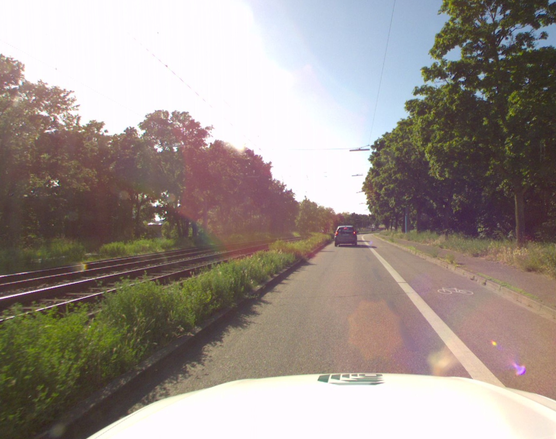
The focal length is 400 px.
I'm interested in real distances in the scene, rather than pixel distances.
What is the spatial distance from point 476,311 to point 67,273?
38.9 feet

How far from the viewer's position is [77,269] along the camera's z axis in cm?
1417

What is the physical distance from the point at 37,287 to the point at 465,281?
10.00 m

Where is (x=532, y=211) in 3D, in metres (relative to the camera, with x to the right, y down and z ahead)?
(16.85, -0.55, 23.68)

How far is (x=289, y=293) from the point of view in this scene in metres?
8.89

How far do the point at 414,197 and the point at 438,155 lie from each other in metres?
19.3

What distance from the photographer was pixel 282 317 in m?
6.74

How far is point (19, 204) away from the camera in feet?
107

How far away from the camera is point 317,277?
11293mm

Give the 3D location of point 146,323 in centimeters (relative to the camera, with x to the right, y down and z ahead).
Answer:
(-154, 126, 518)

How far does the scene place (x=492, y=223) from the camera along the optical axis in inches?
1188

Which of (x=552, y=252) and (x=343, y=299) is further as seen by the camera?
(x=552, y=252)

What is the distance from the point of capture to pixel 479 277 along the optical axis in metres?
10.1

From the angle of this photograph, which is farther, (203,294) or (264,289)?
(264,289)

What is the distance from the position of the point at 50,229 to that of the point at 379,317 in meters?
38.3

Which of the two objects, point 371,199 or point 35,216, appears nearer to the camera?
point 35,216

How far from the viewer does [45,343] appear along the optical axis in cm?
351

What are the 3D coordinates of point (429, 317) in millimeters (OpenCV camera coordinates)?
(2469, 1581, 6087)

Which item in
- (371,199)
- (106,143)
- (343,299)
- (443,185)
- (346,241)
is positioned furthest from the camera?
(371,199)

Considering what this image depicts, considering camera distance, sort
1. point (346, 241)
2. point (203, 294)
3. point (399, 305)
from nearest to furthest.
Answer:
point (203, 294), point (399, 305), point (346, 241)

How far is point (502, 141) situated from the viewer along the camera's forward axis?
41.7 ft

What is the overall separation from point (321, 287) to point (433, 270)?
5.04 meters

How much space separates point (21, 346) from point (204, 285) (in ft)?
12.4
